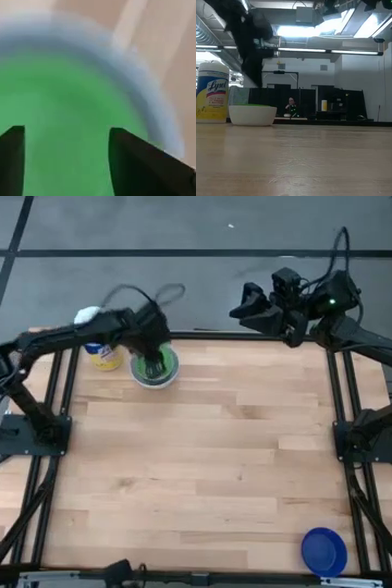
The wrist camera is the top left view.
Find the distance between the green bowl at (37, 131) and the camera. Report lengths in cm. No need to be exact.
=> 21
Depth reading at pixel (153, 53) in cm? No need to be exact.
=> 24
How far into the scene is pixel (49, 14), counting from the camera in cm? No need to be exact.
=> 23
Is pixel (147, 69) nearer to the camera than pixel (164, 195), or the other way round?
=> pixel (164, 195)
quick q: pixel (177, 192) farther from cam than pixel (60, 123)? True or false?
=> False.
Camera-to-pixel (104, 156) range in cm? No need to be exact.
=> 22
Find the real distance, not the image one, between pixel (60, 123) and pixel (49, 14). Report lengths in cm. No need to be exact.
=> 8
